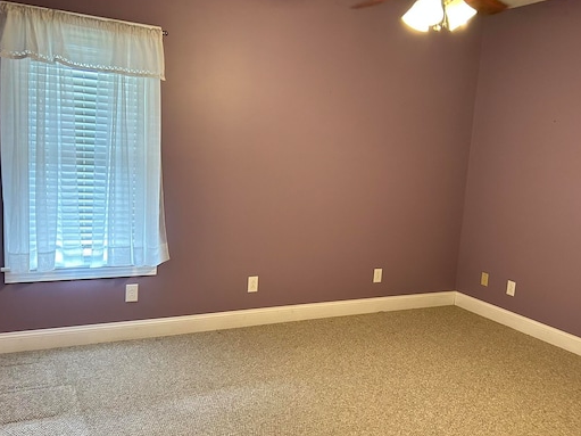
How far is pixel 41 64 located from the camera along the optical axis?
9.89ft

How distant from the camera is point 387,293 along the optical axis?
14.4ft

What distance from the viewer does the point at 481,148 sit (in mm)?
4409

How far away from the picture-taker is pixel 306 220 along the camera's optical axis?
3.96 m

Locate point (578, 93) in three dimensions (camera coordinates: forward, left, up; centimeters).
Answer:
(363, -202, 87)

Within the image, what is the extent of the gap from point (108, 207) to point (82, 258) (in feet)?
1.15

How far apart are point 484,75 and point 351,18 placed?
1.30 metres

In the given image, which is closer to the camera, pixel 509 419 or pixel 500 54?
pixel 509 419

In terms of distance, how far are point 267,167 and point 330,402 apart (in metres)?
1.72

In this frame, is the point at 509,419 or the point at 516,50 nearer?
the point at 509,419

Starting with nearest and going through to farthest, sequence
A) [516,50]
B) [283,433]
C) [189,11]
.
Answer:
1. [283,433]
2. [189,11]
3. [516,50]

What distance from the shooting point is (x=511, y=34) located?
163 inches

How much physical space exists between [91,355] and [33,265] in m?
0.62

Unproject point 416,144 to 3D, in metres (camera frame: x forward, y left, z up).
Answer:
(4.30, -1.04, 0.61)

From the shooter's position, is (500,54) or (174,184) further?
(500,54)

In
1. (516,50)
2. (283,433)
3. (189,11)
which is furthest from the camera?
(516,50)

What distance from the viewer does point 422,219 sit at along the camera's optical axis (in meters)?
4.43

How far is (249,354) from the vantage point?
3304 mm

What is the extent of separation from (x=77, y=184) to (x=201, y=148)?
799 millimetres

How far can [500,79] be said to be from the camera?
4.23 meters

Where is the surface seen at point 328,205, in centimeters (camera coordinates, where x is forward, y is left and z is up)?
(402, -29, 10)

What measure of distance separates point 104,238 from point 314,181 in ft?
5.01

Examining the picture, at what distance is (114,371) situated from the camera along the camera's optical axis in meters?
2.99
